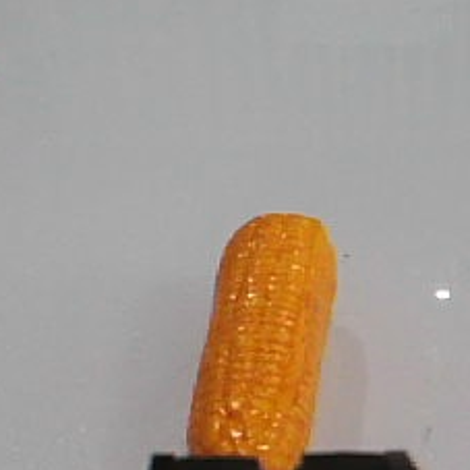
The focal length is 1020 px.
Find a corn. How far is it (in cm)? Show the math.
Location: (255, 392)
Edges: (207, 337), (320, 360)
Apparent size = √((320 - 207)² + (360 - 337)²) = 115 px
True size ≈ 3.8 cm
Distance = focal length × true size / apparent size = 1020 × 3.8 / 115 = 33.7 cm
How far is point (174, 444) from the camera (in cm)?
34.9
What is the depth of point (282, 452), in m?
0.30
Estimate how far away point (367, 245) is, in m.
0.45
